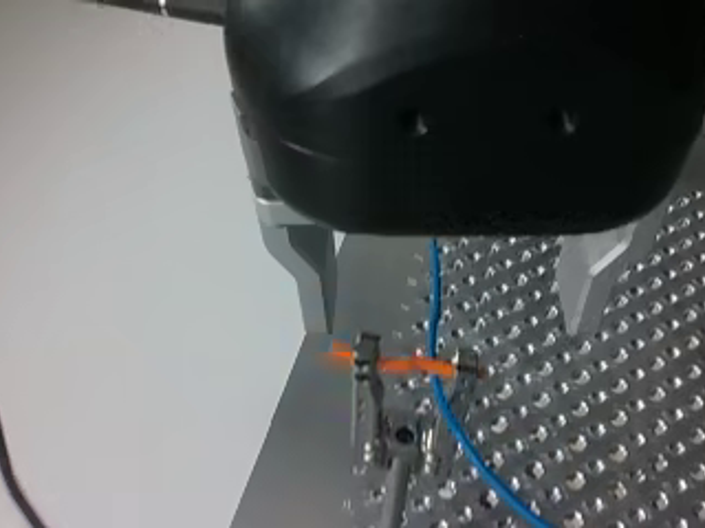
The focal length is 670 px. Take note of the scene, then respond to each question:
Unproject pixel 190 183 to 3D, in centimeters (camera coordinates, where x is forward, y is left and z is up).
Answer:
(49.4, 11.6, 5.8)

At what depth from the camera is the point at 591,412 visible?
340 mm

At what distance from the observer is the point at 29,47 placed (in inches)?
24.20

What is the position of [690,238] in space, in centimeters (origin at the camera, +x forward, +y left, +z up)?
(42.3, -22.0, 1.7)

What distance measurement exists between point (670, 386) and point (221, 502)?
0.801ft

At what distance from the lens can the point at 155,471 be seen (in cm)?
34.2

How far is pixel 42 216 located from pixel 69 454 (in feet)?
0.62

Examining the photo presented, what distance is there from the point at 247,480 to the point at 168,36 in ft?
1.51

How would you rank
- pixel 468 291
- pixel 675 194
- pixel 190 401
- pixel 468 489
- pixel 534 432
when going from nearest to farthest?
1. pixel 468 489
2. pixel 534 432
3. pixel 190 401
4. pixel 468 291
5. pixel 675 194

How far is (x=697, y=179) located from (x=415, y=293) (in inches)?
9.13

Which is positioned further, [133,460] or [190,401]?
[190,401]

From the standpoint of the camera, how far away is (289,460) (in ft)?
1.06

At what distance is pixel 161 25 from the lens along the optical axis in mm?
647

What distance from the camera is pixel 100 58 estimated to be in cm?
60.6

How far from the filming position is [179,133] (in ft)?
1.76

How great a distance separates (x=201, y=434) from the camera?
0.35m

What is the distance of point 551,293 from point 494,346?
0.05m

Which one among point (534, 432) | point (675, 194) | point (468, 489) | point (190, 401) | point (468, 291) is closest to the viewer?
point (468, 489)

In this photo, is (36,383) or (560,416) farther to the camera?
(36,383)

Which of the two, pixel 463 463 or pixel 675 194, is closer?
pixel 463 463

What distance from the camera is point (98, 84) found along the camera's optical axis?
22.83 inches

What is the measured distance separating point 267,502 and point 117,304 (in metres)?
0.17

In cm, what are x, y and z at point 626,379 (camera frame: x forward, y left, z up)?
(35.3, -14.9, -6.3)
